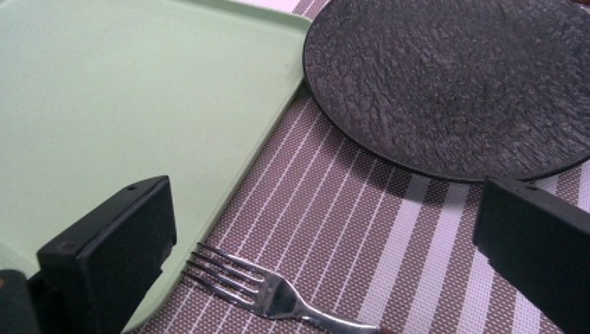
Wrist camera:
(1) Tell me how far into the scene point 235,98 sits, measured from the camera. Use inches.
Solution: Point 235,98 sits about 9.4 in away.
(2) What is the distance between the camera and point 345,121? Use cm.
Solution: 19.2 cm or so.
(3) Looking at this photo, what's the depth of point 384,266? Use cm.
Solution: 16.9 cm from the camera.
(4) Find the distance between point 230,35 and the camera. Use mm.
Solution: 275 mm.
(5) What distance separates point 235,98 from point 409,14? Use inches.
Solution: Straight line: 6.4 in.
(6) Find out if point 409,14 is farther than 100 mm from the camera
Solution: Yes
